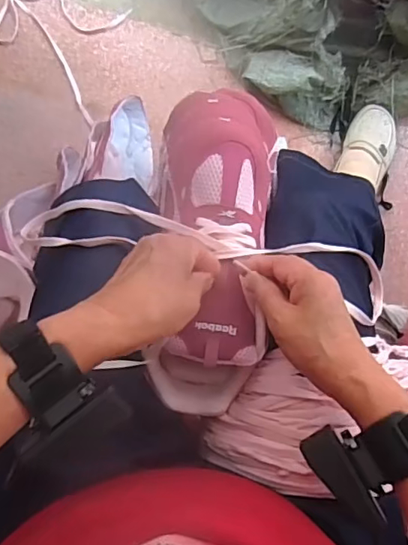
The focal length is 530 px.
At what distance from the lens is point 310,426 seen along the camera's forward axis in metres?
0.418

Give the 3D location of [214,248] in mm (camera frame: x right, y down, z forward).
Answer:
(9, -20, 442)

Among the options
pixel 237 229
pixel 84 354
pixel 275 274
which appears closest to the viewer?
pixel 84 354

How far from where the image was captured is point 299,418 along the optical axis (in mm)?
423

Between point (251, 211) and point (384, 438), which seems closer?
point (384, 438)

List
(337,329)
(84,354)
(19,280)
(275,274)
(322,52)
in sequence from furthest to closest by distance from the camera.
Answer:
(322,52) → (19,280) → (275,274) → (337,329) → (84,354)

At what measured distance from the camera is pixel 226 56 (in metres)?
0.958

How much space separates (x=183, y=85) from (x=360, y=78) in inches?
12.40

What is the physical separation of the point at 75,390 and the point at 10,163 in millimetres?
723

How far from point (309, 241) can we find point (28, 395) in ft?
0.886

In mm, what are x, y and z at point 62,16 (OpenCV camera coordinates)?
(-265, -481, 985)

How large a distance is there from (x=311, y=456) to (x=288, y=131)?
0.693m

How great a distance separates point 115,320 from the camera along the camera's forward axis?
0.323 metres

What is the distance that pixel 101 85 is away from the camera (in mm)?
962

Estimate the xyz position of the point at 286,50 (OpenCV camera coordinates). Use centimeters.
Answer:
(14.3, -38.5, 90.5)

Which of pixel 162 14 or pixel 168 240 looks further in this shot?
pixel 162 14

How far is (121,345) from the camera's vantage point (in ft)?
1.072

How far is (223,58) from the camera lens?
956mm

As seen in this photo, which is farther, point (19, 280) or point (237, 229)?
point (19, 280)

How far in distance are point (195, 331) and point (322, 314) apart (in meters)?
0.112

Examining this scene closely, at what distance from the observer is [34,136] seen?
94.7 centimetres

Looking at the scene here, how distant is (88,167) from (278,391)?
1.485ft

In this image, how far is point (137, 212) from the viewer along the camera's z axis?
1.510 feet
